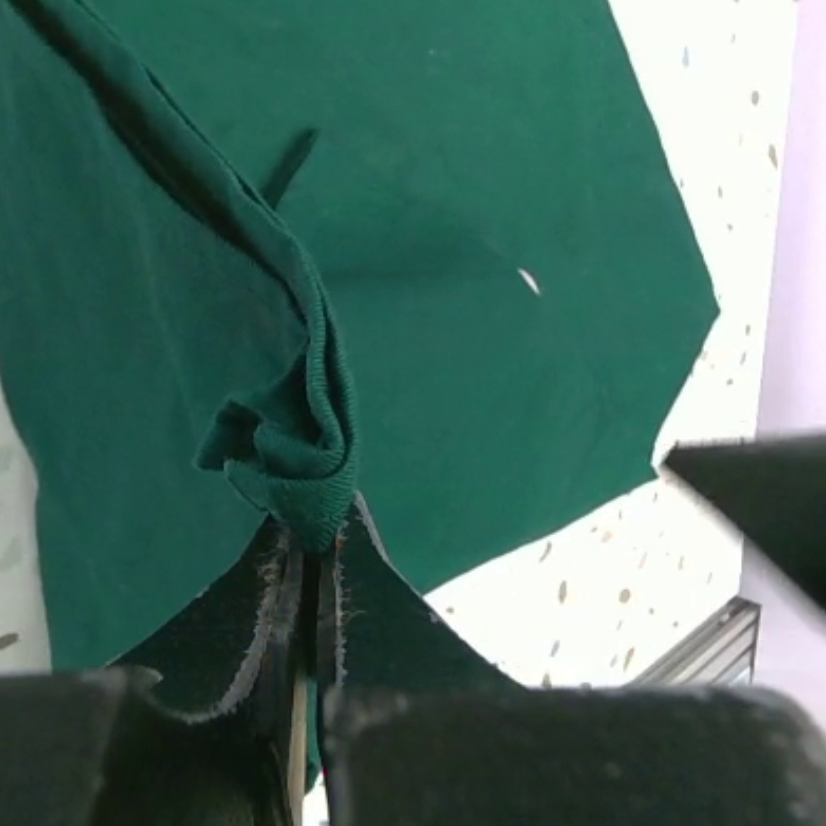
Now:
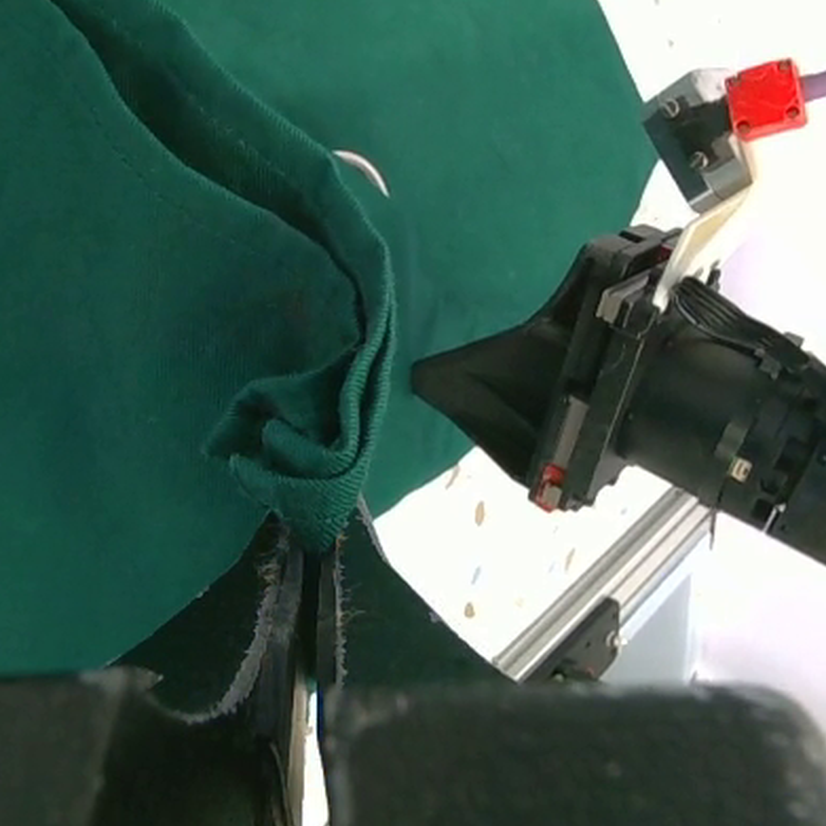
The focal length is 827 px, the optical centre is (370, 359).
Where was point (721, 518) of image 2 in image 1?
[760, 654]
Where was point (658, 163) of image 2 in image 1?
[716, 321]
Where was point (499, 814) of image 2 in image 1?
on the gripper
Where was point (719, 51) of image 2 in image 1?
[766, 239]
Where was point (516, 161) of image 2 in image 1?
[613, 302]
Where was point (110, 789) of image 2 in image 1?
on the gripper
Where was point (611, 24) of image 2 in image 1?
[686, 209]
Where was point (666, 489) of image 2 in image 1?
[712, 615]
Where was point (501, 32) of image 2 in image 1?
[610, 206]
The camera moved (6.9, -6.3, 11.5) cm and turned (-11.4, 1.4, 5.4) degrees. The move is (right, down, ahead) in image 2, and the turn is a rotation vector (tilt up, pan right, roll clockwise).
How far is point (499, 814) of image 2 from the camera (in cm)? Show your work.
In image 1: it moves with the camera, so can't triangulate
Depth ≈ 3.0 cm
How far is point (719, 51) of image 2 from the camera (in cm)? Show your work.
In image 1: (766, 239)
Lens distortion: small
Corrected for the turn = (766, 239) rotated by (11.4, -1.4, -5.4) degrees = (741, 28)
Shift in y = 28 − 51 = -23 px
Pixels from centre = 28 − 359 = -331 px
Depth = (focal length × move down − pixels from centre × move ahead) / shift = (827 × (-6.3) − (-331) × 11.5) / (-23) = (-5210.1 − (-3806.5)) / (-23) = -1403.6 / (-23) = 61.0 cm
